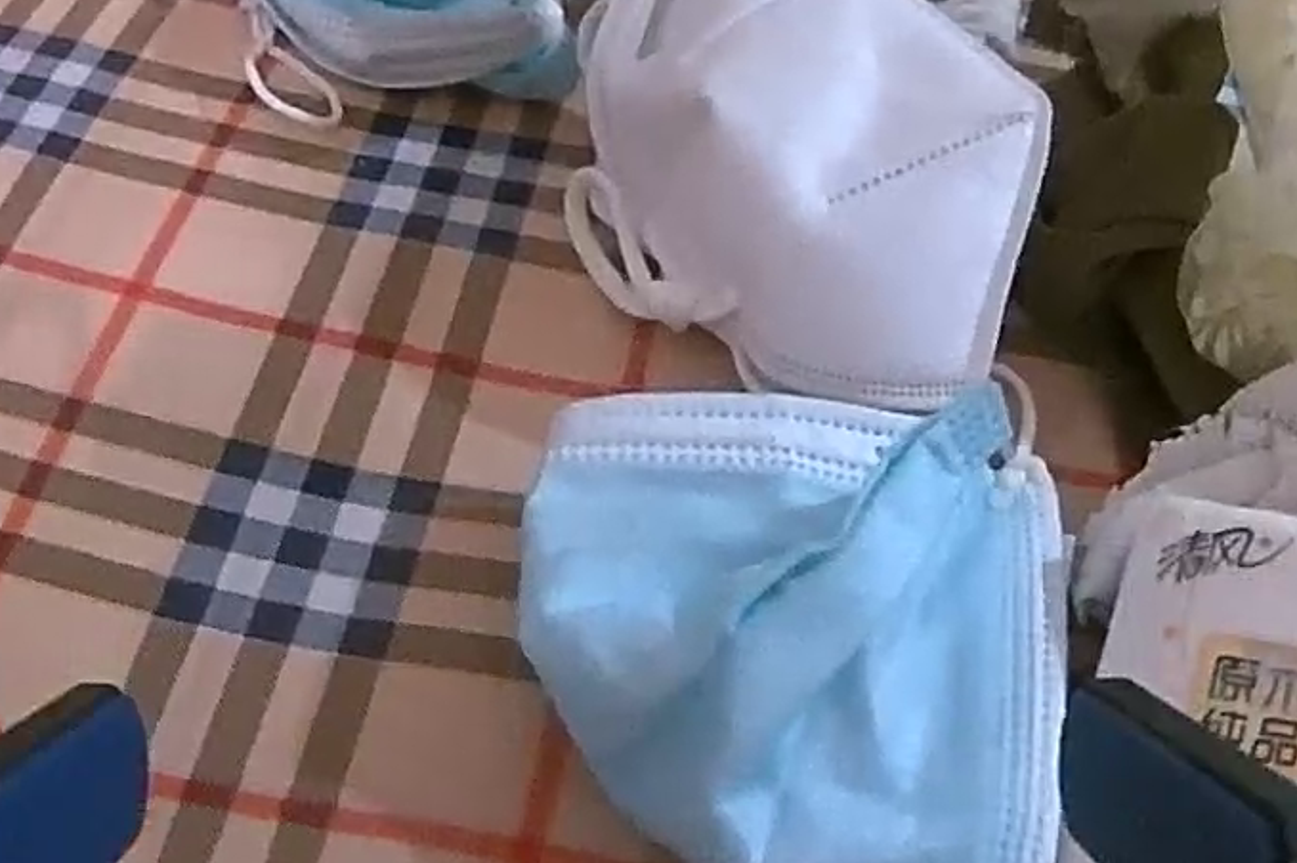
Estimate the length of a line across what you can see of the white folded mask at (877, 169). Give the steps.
True size: about 8.9 cm
Opposite edges: (590, 148), (1039, 182)
Apparent size = sqrt((1039 - 590)^2 + (182 - 148)^2) = 450 px
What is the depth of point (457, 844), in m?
0.201
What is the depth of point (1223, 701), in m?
0.187
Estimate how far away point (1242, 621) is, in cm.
19.3
